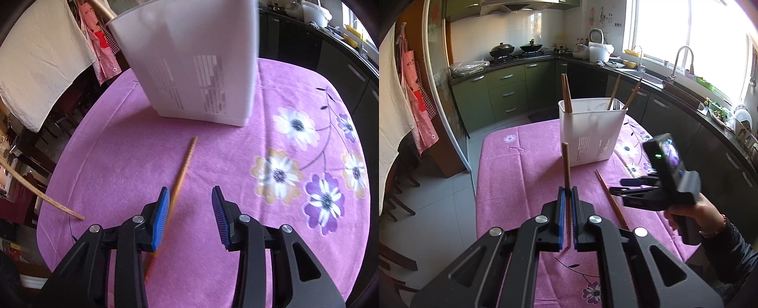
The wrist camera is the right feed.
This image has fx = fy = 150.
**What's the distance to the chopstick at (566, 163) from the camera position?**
~4.8 in.

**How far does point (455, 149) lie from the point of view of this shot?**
~39.2 in.

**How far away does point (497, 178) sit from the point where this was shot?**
~13.4 in.

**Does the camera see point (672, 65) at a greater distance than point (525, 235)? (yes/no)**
Yes.

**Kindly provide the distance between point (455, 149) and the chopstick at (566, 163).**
~51.6 in.

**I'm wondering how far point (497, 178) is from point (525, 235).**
~12.3 in.

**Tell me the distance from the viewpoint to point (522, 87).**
~62.7 in.

